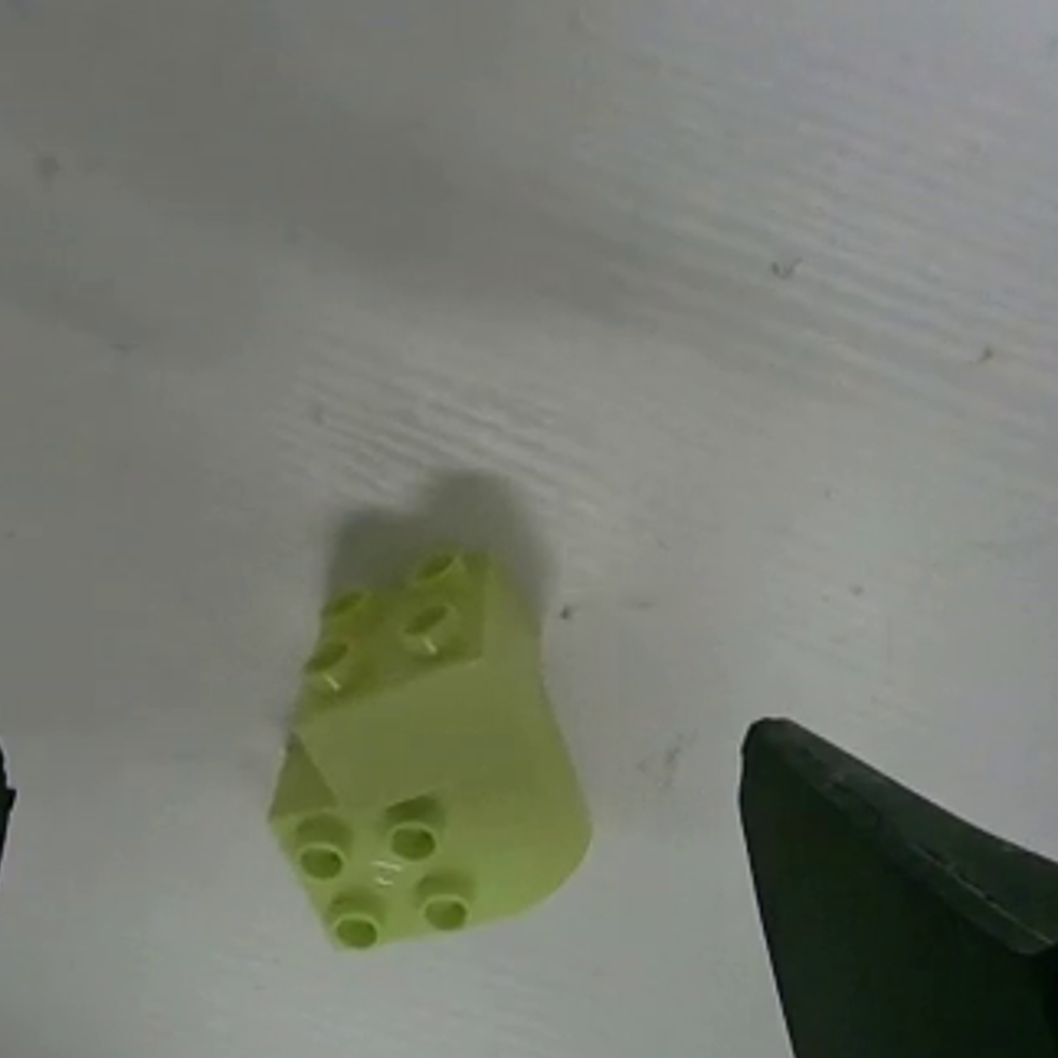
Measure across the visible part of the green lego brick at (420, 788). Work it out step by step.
Actual size ≈ 6.0 cm
Opposite edges: (365, 591), (460, 928)
Apparent size = √((460 - 365)² + (928 - 591)²) = 350 px
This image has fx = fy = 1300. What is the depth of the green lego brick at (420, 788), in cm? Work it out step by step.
Depth = focal length × actual size / apparent size = 1300 × 6.0 / 350 = 22.3 cm
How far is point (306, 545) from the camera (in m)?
0.209
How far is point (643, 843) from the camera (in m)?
0.234
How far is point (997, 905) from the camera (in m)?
0.089
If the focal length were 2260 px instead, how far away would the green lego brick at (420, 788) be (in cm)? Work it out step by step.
Depth = focal length × actual size / apparent size = 2260 × 6.0 / 350 = 38.7 cm
